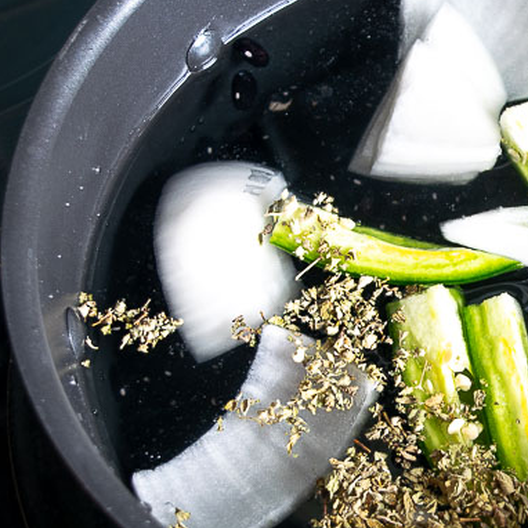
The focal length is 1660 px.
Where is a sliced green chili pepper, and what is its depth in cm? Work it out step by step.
Pixel: (375, 248)
Opposite edges: (272, 225), (516, 267)
Span in the image = √((516 − 272)² + (267 − 225)²) = 248 px
Real span ≈ 6.2 cm
Distance from the camera = focal length × real span ÷ span in the image = 1660 × 6.2 ÷ 248 = 41.5 cm
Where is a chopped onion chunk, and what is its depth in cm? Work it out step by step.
Pixel: (252, 455)
Opposite edges: (169, 527), (351, 369)
Span in the image = √((351 − 169)² + (527 − 369)²) = 241 px
Real span ≈ 5.8 cm
Distance from the camera = focal length × real span ÷ span in the image = 1660 × 5.8 ÷ 241 = 40.0 cm
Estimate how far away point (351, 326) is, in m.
0.409
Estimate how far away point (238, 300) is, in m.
0.420
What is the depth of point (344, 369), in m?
0.406
